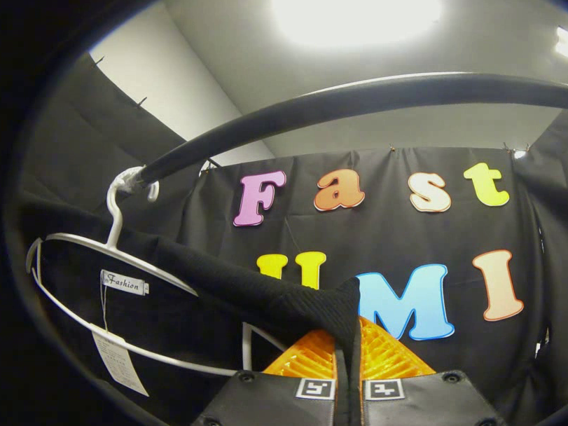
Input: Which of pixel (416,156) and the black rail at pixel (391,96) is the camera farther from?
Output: pixel (416,156)
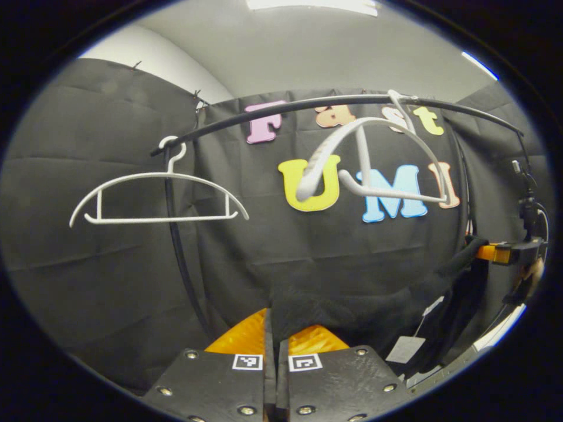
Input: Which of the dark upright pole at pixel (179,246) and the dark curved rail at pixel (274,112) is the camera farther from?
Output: the dark upright pole
